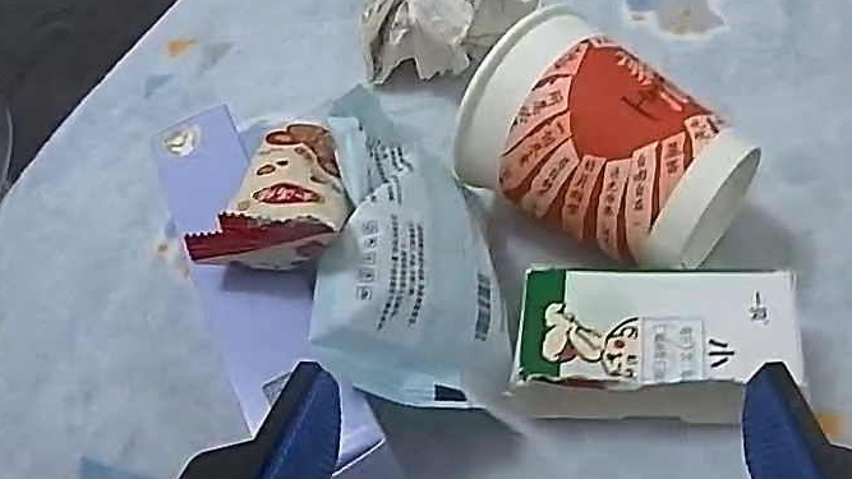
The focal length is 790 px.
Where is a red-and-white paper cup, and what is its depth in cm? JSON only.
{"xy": [569, 121], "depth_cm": 23.4}
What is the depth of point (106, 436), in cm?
22.8
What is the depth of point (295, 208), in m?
0.202
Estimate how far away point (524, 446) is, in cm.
22.5
